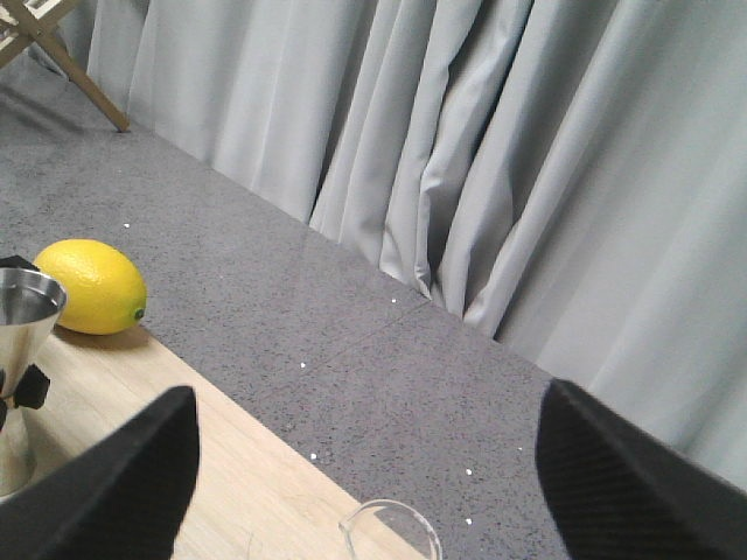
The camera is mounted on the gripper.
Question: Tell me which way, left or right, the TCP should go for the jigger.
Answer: left

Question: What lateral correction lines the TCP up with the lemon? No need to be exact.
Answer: 184mm to the left

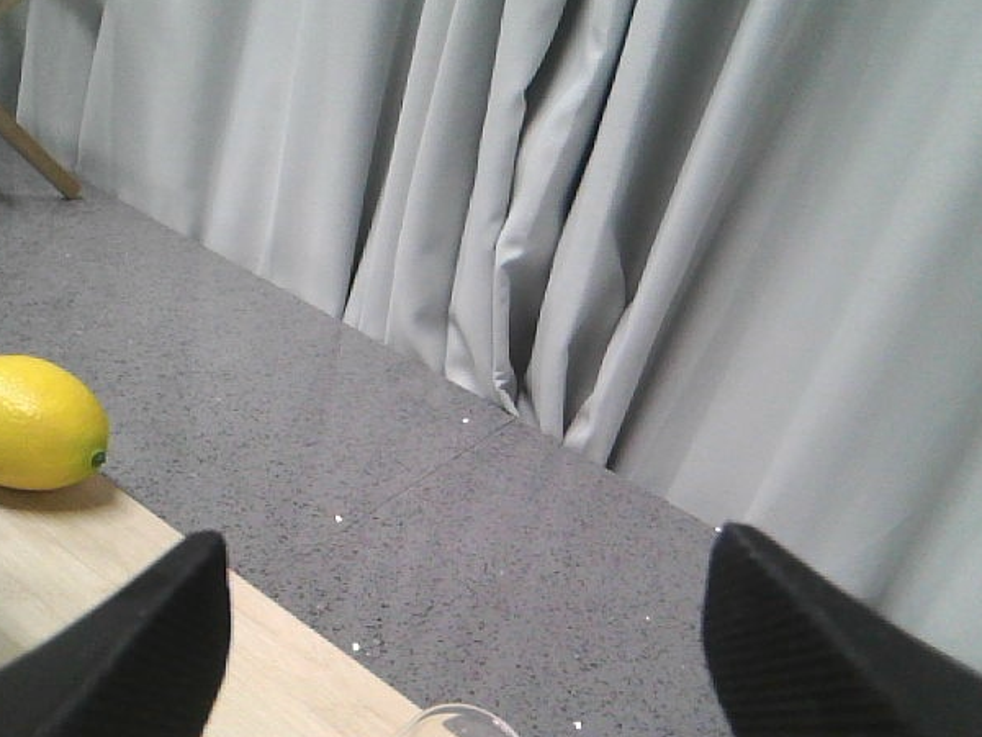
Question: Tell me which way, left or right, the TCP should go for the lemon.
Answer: left

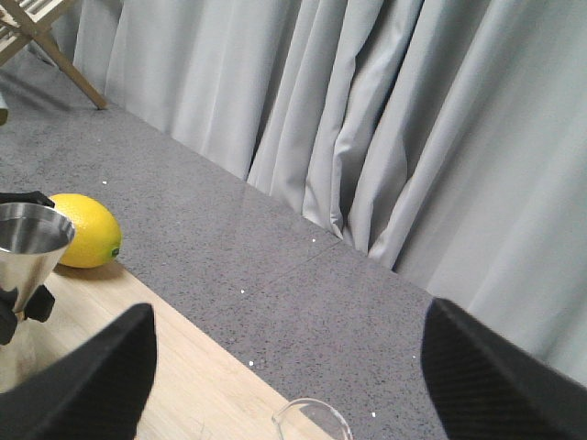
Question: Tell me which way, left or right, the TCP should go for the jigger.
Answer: left

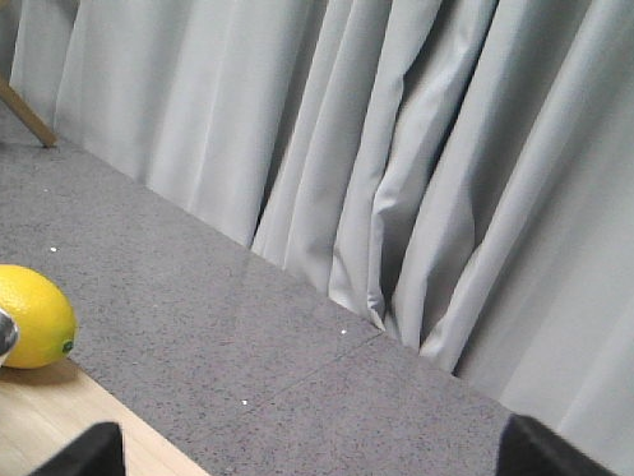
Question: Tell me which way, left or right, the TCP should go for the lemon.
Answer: left

